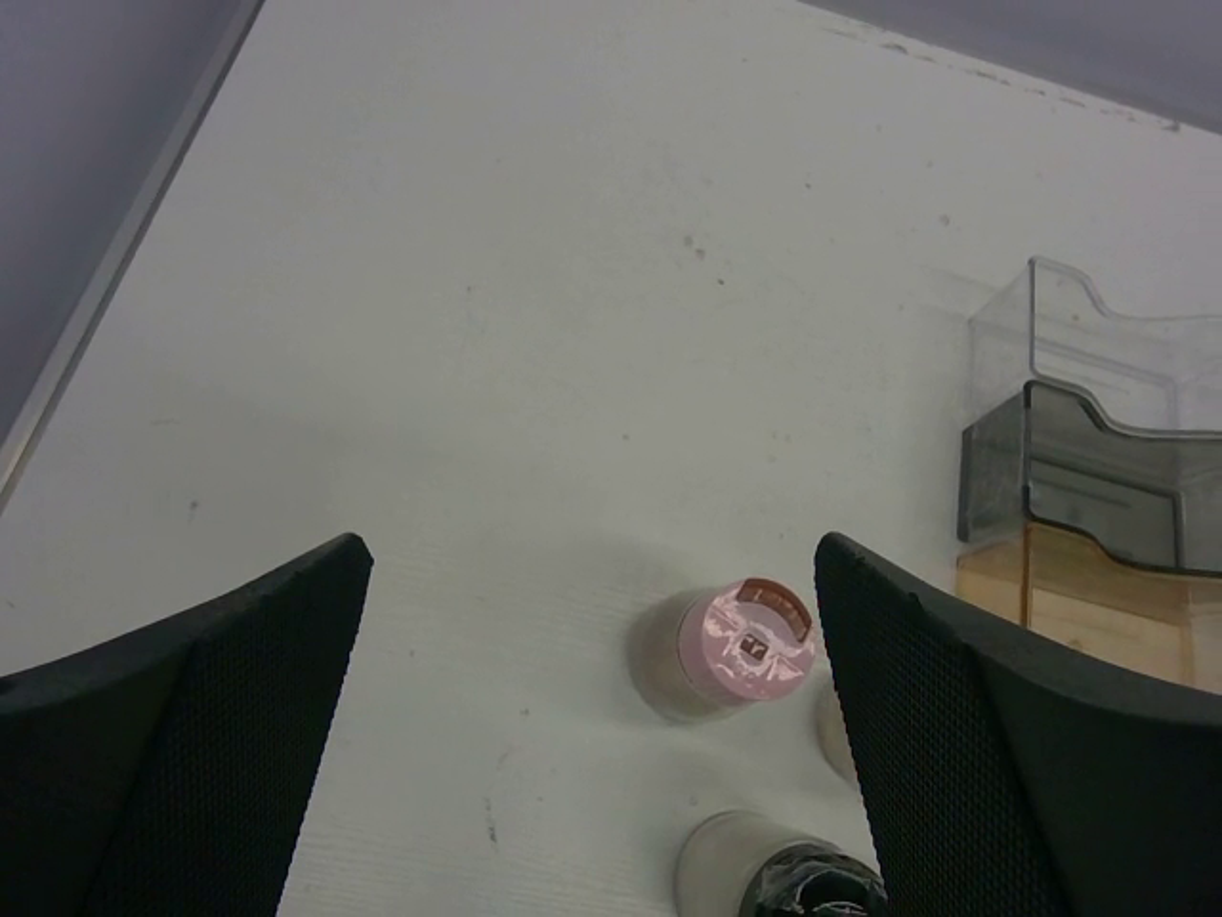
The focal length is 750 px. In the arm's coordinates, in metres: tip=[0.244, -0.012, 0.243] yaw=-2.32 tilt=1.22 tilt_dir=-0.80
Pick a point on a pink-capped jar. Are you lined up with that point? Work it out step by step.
Pink-capped jar: at (732, 648)
Going straight down, the gripper lands at: (526, 686)
Gap right in the picture ≈ 0.072 m
Gap up in the picture ≈ 0.006 m
Picture right, in the arm's axes = (cos(yaw), sin(yaw)) = (cos(-2.32), sin(-2.32)) = (-0.681, -0.732)
Picture up, in the arm's axes = (-sin(yaw), cos(yaw)) = (0.732, -0.681)
Move = gap right · picture right + gap up · picture up = 0.072 · (-0.681, -0.732) + 0.006 · (0.732, -0.681) = (-0.045, -0.057) m
New position = tip + move = (0.244, -0.012) + (-0.045, -0.057) = (0.199, -0.069) m
Length of the move = √((-0.045)² + (-0.057)²) = 0.073 m
Lined up (within 0.02 m)? 0.073 ≥ 0.02, so no
